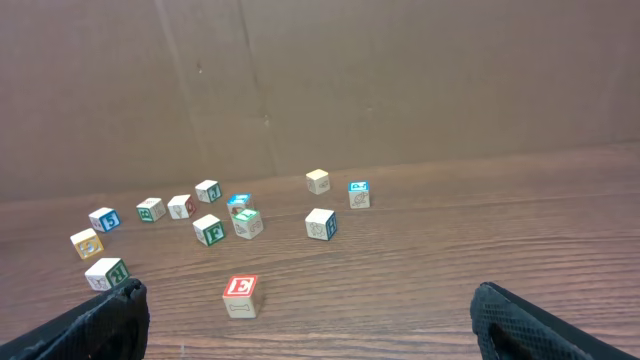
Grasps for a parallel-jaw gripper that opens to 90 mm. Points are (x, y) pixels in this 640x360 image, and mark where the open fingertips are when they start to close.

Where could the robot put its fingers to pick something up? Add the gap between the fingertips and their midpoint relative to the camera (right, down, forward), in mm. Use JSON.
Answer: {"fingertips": [[343, 198], [378, 203]], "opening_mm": 58, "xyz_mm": [66, 33, 498]}

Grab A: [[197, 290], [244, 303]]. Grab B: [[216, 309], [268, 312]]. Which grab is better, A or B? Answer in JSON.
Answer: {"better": "B", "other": "finger_hits_object"}

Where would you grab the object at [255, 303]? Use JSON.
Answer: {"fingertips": [[206, 317], [281, 284]]}

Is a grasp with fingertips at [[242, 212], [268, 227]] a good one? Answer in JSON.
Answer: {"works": false, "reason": "blocked"}

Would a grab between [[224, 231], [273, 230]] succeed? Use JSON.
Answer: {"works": false, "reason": "blocked"}

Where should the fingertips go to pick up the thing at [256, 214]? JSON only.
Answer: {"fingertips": [[226, 241], [265, 216]]}

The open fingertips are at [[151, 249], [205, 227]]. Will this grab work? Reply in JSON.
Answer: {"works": false, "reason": "slips"}

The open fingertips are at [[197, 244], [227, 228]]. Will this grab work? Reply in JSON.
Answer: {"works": true}

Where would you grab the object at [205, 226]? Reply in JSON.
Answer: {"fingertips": [[184, 247], [235, 223]]}

